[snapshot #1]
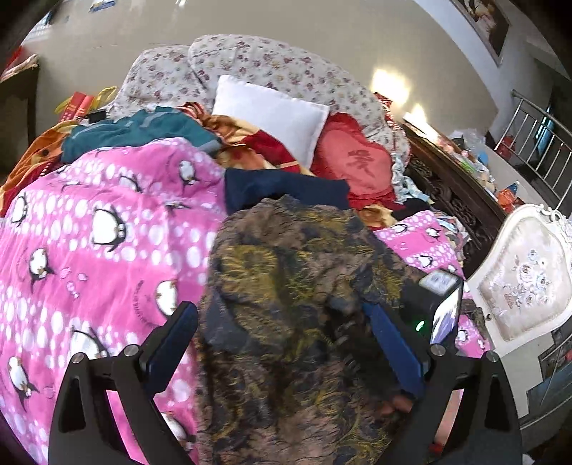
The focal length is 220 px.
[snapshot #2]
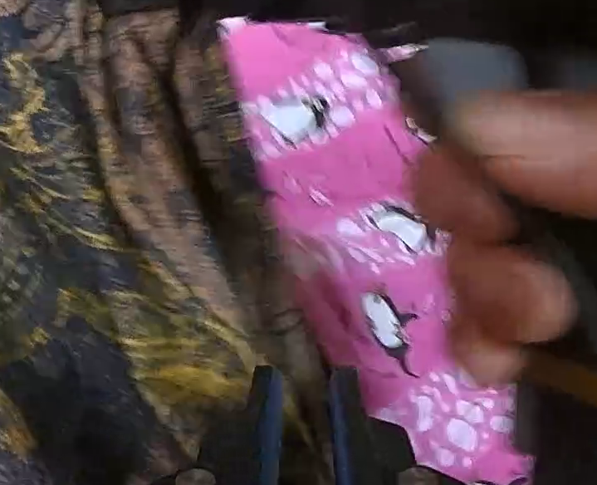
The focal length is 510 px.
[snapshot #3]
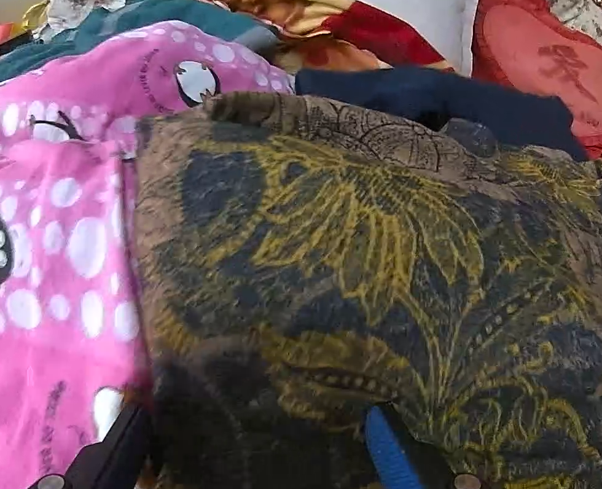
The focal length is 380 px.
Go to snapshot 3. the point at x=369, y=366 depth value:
0.110 meters.
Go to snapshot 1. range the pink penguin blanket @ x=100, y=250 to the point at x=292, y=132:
0.646 meters.
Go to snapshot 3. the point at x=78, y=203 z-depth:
0.127 meters.
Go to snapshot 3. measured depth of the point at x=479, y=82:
0.280 meters.
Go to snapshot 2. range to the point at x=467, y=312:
0.092 meters.
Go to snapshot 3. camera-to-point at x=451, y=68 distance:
0.445 meters.
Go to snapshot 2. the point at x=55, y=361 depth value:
0.122 meters.
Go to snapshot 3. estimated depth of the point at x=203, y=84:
0.251 meters.
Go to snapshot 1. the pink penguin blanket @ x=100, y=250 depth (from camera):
0.185 meters.
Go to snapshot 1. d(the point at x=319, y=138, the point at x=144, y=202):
0.705 meters.
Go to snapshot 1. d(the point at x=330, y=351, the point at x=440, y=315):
0.146 meters.
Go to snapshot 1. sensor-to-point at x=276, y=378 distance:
0.184 meters.
